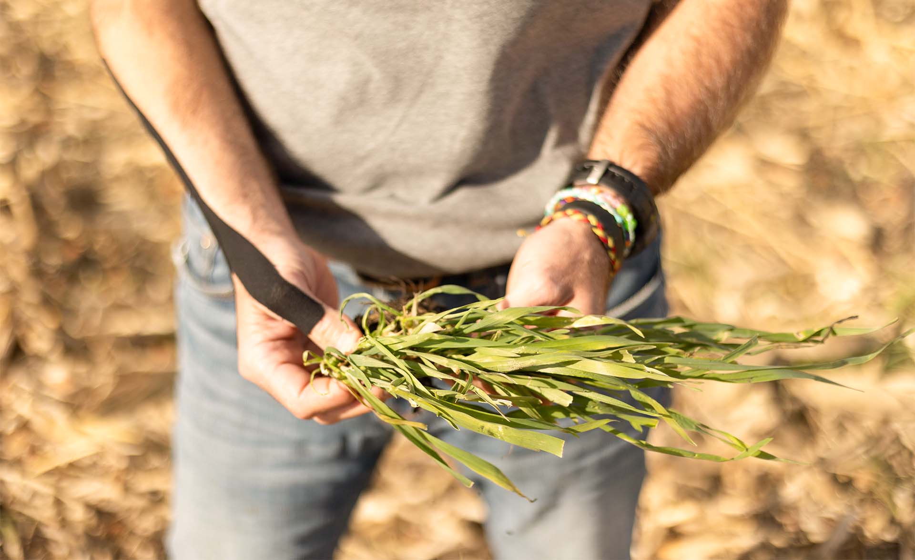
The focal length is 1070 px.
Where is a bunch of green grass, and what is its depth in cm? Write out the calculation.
Pixel: (552, 372)
Edges: (305, 359), (877, 354)
Size in pixels = √((877 − 305)² + (359 − 354)²) = 572 px
Real size ≈ 38.3 cm
Distance from the camera = focal length × real size ÷ size in pixels = 1070 × 38.3 ÷ 572 = 71.6 cm
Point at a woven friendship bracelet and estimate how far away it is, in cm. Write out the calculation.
Pixel: (601, 201)
Edges: (560, 190), (637, 223)
Size in pixels = √((637 − 560)² + (223 − 190)²) = 84 px
Real size ≈ 6.3 cm
Distance from the camera = focal length × real size ÷ size in pixels = 1070 × 6.3 ÷ 84 = 80.2 cm
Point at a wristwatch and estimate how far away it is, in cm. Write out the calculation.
Pixel: (626, 191)
Edges: (588, 160), (657, 235)
Size in pixels = √((657 − 588)² + (235 − 160)²) = 102 px
Real size ≈ 7.8 cm
Distance from the camera = focal length × real size ÷ size in pixels = 1070 × 7.8 ÷ 102 = 81.8 cm
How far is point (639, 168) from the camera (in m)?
0.838
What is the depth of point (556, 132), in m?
0.854
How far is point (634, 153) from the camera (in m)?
0.839
